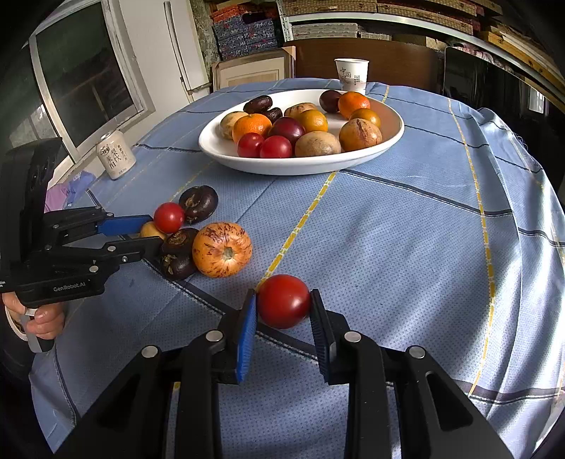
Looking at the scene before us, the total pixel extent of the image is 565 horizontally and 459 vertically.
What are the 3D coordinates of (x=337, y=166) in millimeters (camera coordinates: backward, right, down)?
(-173, 45, -63)

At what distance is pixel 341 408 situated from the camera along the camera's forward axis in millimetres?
88

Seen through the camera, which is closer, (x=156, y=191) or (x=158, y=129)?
(x=156, y=191)

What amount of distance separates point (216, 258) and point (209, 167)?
0.170m

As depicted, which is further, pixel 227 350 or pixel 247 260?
pixel 247 260

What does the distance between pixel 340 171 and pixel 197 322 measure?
0.603ft

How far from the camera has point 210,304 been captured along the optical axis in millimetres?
140

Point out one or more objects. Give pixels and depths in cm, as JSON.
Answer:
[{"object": "white bowl", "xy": [396, 136], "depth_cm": 17.3}, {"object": "red tomato", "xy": [283, 301], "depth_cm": 10.8}]

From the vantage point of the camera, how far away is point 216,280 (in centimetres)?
15.2

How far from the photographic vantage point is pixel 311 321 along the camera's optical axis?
4.17 inches

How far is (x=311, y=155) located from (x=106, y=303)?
238 mm

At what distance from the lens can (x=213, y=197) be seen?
0.186m

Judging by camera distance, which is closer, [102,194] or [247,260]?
[247,260]

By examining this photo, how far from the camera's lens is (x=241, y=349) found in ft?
0.244

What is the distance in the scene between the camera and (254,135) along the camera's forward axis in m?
0.200

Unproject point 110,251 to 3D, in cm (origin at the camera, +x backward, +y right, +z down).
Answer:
(-12.5, -13.1, 0.8)

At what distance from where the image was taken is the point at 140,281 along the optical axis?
0.161 metres

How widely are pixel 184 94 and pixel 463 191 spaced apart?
1663mm
